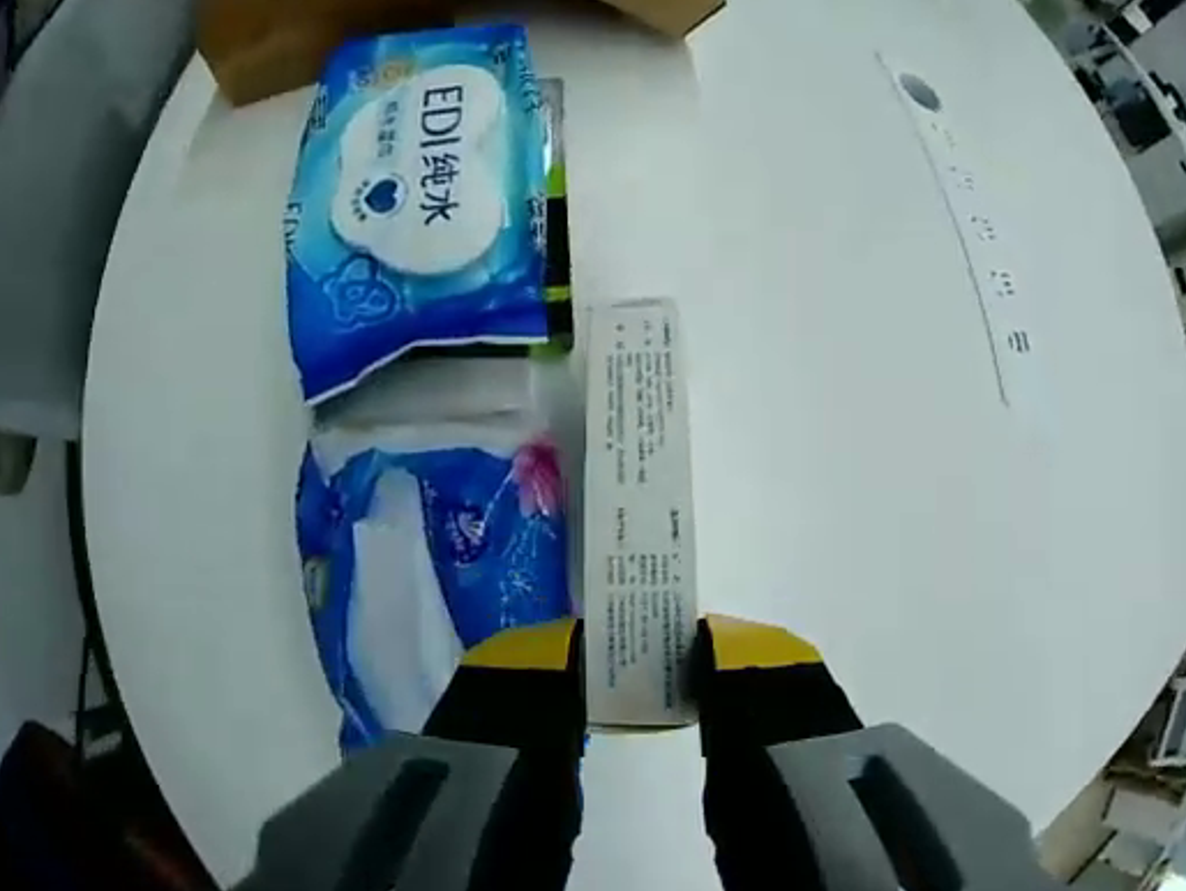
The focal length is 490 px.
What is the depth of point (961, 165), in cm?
27.4
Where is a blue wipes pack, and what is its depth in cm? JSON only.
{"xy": [428, 208], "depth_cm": 16.3}
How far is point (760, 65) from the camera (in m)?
0.252
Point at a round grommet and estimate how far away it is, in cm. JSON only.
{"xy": [919, 93], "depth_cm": 28.2}
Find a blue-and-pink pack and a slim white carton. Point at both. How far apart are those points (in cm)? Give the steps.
Blue-and-pink pack: pixel (441, 557), depth: about 12.6 cm
Slim white carton: pixel (640, 485), depth: about 12.0 cm
Gap in the image plane: about 6.1 cm
Depth gap = 12.6 - 12.0 = 0.6 cm
Total distance = sqrt(gap in the image plane^2 + depth gap^2) = sqrt(6.1^2 + 0.6^2) = 6.1 cm
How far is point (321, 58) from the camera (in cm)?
18.0
